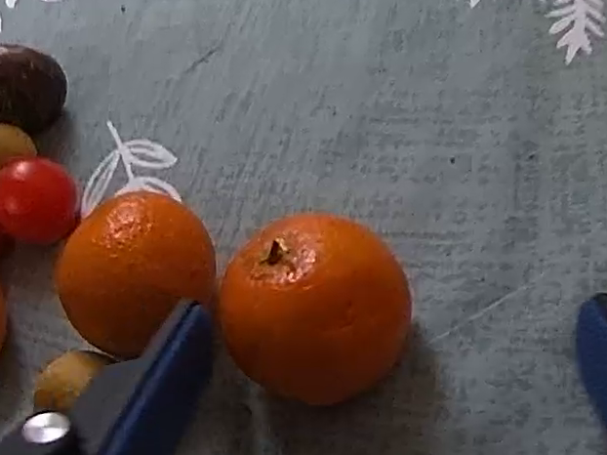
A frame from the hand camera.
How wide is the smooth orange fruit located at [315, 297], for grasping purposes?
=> ~3.8 centimetres
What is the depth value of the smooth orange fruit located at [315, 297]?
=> ~10.7 centimetres
